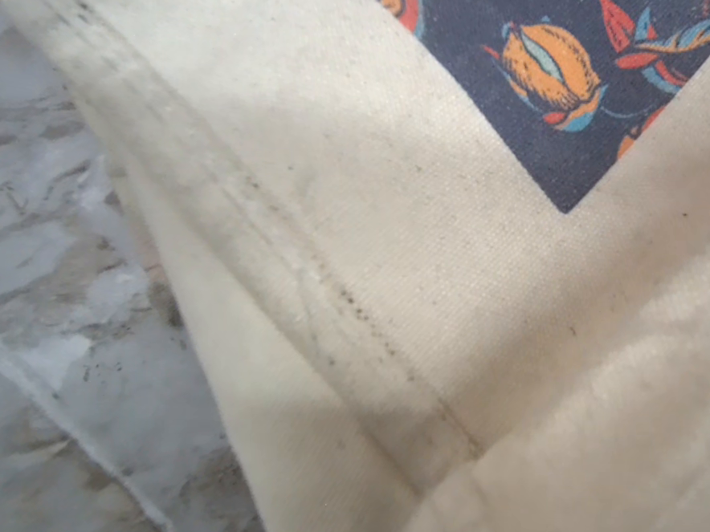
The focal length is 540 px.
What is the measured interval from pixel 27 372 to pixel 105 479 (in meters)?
0.042

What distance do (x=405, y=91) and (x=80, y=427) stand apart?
15.8cm

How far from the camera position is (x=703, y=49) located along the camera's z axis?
11.0cm

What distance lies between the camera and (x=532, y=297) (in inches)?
3.75

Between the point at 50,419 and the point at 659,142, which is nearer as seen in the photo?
the point at 659,142

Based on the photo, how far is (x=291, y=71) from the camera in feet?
0.360

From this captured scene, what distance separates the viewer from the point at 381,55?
4.41 inches

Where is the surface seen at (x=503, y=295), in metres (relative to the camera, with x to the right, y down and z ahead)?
(0.027, 0.005, 0.096)

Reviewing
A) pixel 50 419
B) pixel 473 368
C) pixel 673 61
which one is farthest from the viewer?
pixel 50 419

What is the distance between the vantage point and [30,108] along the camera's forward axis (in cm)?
26.5

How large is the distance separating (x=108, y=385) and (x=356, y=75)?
0.494 ft

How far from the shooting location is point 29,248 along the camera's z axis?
0.236 metres

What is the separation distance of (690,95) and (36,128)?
0.823ft

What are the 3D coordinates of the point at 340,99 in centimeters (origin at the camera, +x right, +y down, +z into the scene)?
(-0.2, -3.0, 10.8)

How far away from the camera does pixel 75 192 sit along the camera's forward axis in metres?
0.250

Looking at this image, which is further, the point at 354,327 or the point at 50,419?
the point at 50,419

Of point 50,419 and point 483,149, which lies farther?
point 50,419

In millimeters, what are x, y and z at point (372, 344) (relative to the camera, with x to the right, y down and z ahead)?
(4, 12, 92)

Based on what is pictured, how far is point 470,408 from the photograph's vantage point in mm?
88

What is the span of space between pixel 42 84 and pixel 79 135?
0.098 feet

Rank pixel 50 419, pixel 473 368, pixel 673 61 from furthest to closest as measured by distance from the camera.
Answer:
pixel 50 419, pixel 673 61, pixel 473 368

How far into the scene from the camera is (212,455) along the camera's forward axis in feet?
0.691

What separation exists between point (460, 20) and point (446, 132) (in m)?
0.029
